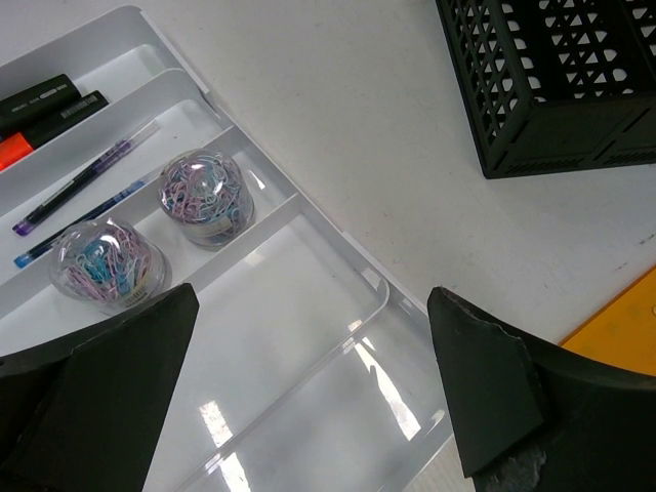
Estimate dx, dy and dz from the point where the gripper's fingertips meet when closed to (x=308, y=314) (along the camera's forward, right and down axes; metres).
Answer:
(0.140, -0.008, 0.028)

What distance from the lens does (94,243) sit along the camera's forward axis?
0.257 m

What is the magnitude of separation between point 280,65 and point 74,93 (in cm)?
18.5

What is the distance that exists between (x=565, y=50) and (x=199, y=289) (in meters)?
0.385

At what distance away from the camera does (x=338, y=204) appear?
0.325m

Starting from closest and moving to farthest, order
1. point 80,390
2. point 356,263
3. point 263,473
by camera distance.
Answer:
1. point 80,390
2. point 263,473
3. point 356,263

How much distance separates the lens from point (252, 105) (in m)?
0.362

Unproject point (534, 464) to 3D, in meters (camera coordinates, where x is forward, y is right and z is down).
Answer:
(0.076, 0.039, 0.041)

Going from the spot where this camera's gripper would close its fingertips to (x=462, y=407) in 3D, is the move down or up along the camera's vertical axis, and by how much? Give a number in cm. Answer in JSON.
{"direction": "down", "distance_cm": 2.8}

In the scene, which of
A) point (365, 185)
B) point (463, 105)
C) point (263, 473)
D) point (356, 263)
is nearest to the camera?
point (263, 473)

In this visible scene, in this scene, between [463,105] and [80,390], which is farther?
[463,105]

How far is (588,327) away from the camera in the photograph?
0.275 metres

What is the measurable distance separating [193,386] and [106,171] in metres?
0.196

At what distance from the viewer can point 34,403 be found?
0.227 feet

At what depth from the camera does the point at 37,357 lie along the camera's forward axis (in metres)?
0.081

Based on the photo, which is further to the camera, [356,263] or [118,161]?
[118,161]

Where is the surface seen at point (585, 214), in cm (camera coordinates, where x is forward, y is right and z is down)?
(31.8, 20.6, -3.0)

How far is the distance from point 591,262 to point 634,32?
22.2cm

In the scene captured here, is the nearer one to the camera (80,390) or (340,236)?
(80,390)

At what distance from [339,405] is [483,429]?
0.179 meters

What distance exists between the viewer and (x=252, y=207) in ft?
1.009

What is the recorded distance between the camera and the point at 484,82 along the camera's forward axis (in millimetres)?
319

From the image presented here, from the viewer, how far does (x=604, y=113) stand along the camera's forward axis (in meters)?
0.262

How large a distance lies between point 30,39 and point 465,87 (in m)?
0.428

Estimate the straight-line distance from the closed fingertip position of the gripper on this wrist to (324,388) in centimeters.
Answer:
14.4

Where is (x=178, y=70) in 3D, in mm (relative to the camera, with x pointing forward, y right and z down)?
(329, -124, -151)

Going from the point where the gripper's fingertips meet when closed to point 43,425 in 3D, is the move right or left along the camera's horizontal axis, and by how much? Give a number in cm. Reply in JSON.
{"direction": "left", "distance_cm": 4.5}
